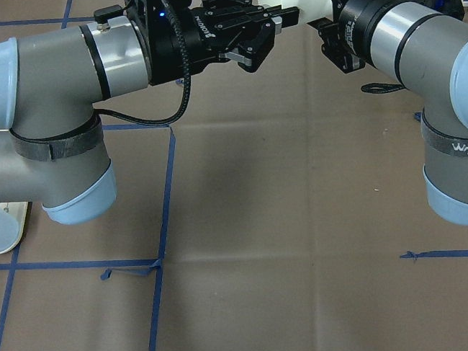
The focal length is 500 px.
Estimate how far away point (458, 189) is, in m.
0.466
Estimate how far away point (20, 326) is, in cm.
76.8
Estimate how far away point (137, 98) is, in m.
0.923
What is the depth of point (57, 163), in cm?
48.3
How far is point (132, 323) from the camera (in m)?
0.765
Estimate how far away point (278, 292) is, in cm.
77.0
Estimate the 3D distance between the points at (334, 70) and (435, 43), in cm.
50.5
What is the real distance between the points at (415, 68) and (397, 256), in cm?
43.1
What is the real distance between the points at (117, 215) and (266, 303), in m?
0.287
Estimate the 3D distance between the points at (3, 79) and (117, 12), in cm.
11.3
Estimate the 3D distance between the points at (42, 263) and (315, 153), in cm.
47.3
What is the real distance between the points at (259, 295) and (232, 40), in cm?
42.5
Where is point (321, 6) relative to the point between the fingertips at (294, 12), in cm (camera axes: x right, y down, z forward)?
3.2, -0.8, 0.3
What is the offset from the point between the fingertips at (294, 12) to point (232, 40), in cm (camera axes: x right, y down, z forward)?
-6.3, 4.3, -6.2
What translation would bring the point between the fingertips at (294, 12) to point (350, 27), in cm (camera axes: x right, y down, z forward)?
5.8, 3.2, -7.8
